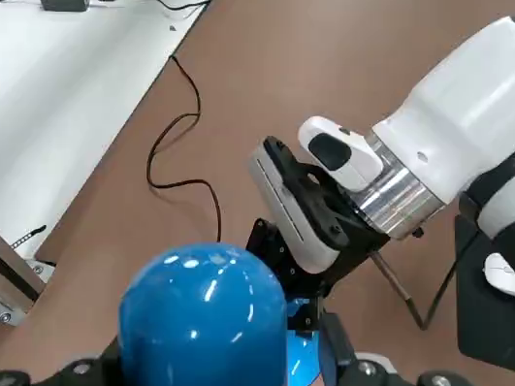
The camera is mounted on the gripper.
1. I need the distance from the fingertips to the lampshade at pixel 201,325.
around 0.054 meters
